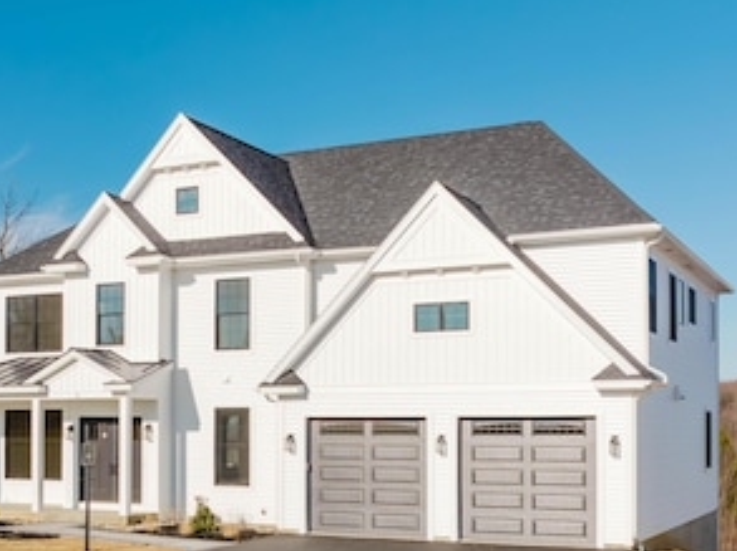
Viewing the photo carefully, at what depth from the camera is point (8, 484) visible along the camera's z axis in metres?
22.2

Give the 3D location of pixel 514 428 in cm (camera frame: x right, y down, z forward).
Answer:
(268, 288, 1739)

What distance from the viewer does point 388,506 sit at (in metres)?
18.0

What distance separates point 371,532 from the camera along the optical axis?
17.9m

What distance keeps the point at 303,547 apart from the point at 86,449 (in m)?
4.31

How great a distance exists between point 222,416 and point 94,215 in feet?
19.7

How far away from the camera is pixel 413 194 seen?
22566 millimetres

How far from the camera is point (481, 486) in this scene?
17.4 m

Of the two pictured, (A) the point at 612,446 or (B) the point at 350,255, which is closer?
(A) the point at 612,446

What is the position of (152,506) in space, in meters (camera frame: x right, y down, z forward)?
(-4.97, 5.32, 20.46)

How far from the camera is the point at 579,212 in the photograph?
19.8 metres

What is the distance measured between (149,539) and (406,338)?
638 cm

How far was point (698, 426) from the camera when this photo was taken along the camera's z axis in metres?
22.4

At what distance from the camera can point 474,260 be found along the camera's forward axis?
17925 mm

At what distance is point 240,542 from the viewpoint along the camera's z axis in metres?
17.3

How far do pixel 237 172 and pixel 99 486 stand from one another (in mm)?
8255

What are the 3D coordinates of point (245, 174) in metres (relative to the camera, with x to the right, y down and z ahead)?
(-2.99, -2.37, 22.37)

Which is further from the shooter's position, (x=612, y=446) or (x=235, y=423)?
(x=235, y=423)

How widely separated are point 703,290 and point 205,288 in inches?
482

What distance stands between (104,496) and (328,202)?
9.09 m

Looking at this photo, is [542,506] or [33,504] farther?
[33,504]
